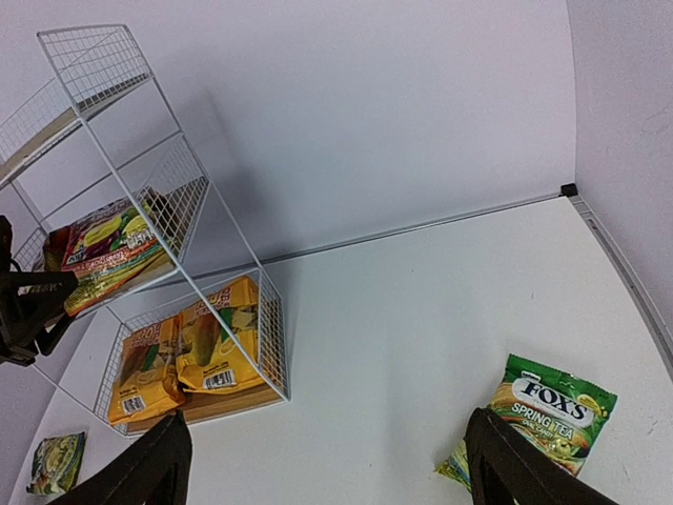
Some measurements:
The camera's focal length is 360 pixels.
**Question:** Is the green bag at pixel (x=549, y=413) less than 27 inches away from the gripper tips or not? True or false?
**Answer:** True.

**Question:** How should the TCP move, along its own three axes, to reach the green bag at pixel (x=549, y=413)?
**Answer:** 8.8 inches right / 7.3 inches down / 5.0 inches forward.

